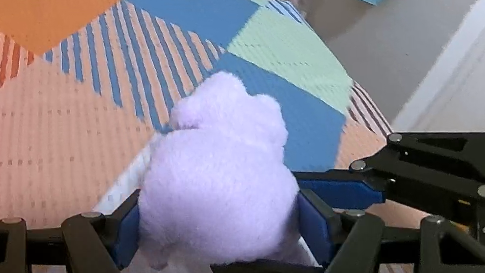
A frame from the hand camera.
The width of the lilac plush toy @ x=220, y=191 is 5.4 centimetres.
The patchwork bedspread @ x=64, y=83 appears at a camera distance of 25.0 centimetres.
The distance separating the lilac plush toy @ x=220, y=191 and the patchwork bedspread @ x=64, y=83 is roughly 17.5 centimetres.
